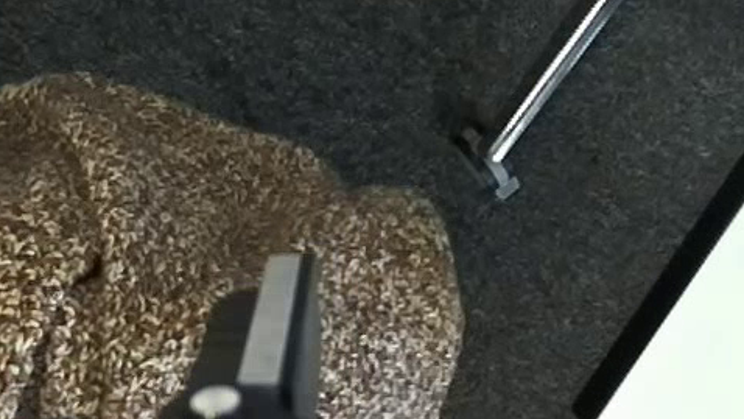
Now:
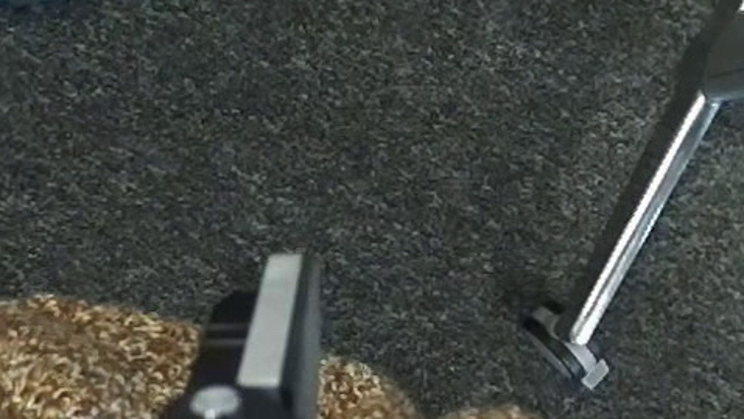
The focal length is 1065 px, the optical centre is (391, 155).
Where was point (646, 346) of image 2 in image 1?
[554, 170]
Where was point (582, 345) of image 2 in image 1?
[498, 162]
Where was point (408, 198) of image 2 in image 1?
[367, 21]
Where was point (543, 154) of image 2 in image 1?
out of view
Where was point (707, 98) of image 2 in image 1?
out of view
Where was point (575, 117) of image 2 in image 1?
out of view
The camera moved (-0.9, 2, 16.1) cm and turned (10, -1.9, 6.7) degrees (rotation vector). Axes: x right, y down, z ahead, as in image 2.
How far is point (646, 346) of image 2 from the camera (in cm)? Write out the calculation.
Match in image 1: (554, 170)
Lens distortion: small
Without the rotation = (554, 170) rotated by (-10, 1.9, -6.7) degrees = (605, 337)
Disparity in x = 605 - 646 = -41 px
Pixels from centre = 605 - 391 = 214 px
Depth = (focal length * move right - pixels from centre * move ahead) / disparity = (1065 * (-0.9) - 214 * 16.1) / (-41) = (-958.5 - 3445.4) / (-41) = -4403.9 / (-41) = 107.4 cm
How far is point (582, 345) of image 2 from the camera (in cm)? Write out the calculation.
Match in image 1: (498, 162)
Lens distortion: small
Without the rotation = (498, 162) rotated by (-10, 1.9, -6.7) degrees = (547, 335)
Disparity in x = 547 - 582 = -35 px
Pixels from centre = 547 - 391 = 156 px
Depth = (focal length * move right - pixels from centre * move ahead) / disparity = (1065 * (-0.9) - 156 * 16.1) / (-35) = (-958.5 - 2511.6) / (-35) = -3470.1 / (-35) = 99.1 cm
